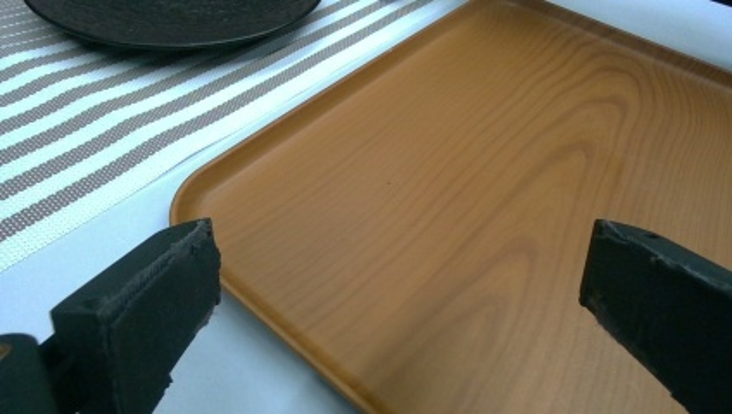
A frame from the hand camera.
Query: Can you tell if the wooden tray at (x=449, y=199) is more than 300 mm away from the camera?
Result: No.
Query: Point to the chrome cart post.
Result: This photo doesn't show any chrome cart post.
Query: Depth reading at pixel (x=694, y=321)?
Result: The camera depth at pixel (x=694, y=321) is 63 mm.
